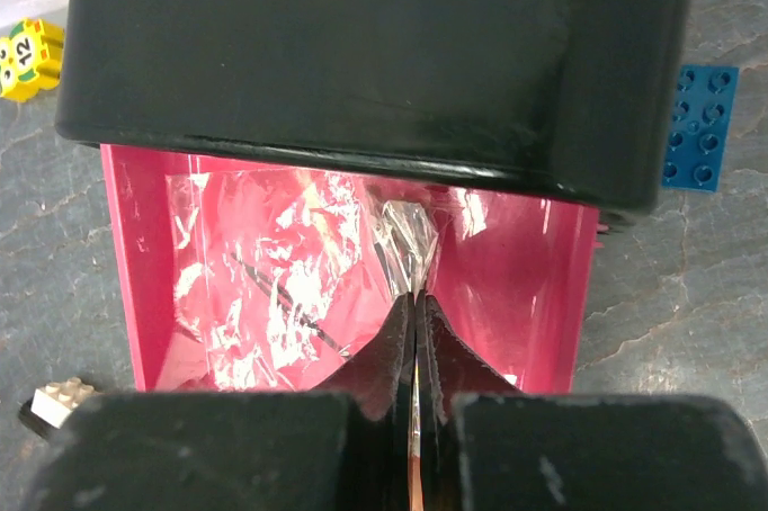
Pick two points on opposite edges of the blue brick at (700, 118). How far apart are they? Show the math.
Real size ≈ 6.3 cm
Endpoints: (689, 189), (709, 67)
Size in pixels = √((709 - 689)² + (189 - 67)²) = 124 px
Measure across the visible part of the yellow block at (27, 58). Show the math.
Real size ≈ 6.8 cm
Endpoints: (27, 18), (27, 100)
Size in pixels = 100 - 18 = 82 px
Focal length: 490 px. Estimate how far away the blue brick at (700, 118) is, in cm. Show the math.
Depth = focal length · real size / size in pixels = 490 · 6.3 / 124 = 24.9 cm
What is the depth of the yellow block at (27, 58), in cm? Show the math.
Depth = focal length · real size / size in pixels = 490 · 6.8 / 82 = 40.6 cm
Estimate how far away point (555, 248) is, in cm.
15.0
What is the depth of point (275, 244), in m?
0.200
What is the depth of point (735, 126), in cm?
24.9
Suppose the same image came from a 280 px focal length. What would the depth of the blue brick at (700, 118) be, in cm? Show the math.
Depth = focal length · real size / size in pixels = 280 · 6.3 / 124 = 14.2 cm
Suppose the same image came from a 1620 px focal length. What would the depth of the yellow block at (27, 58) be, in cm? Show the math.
Depth = focal length · real size / size in pixels = 1620 · 6.8 / 82 = 134.3 cm
